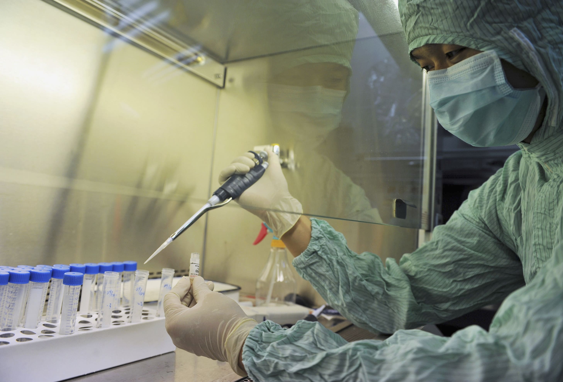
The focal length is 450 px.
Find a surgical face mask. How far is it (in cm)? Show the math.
Position in the image: (483, 102)
Opposite edges: (428, 79), (534, 123)
Size in the image = √((534 - 428)² + (123 - 79)²) = 115 px
Physical size ≈ 16.8 cm
Distance from the camera = focal length × physical size / size in the image = 450 × 16.8 / 115 = 65.7 cm
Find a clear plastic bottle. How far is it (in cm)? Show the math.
Position in the image: (276, 279)
Opposite edges: (273, 304), (280, 240)
Size in the image = √((280 - 273)² + (304 - 240)²) = 64 px
Physical size ≈ 16.1 cm
Distance from the camera = focal length × physical size / size in the image = 450 × 16.1 / 64 = 113.2 cm
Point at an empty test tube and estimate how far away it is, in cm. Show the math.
Position in the image: (70, 301)
Opposite edges: (66, 334), (74, 272)
Size in the image = √((74 - 66)² + (334 - 272)²) = 63 px
Physical size ≈ 9.0 cm
Distance from the camera = focal length × physical size / size in the image = 450 × 9.0 / 63 = 64.3 cm
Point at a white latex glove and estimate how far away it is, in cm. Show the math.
Position in the image: (206, 322)
Opposite edges: (169, 291), (245, 373)
Size in the image = √((245 - 169)² + (373 - 291)²) = 112 px
Physical size ≈ 14.3 cm
Distance from the camera = focal length × physical size / size in the image = 450 × 14.3 / 112 = 57.5 cm
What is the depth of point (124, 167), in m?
0.94
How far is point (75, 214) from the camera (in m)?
0.87
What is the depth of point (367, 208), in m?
0.85
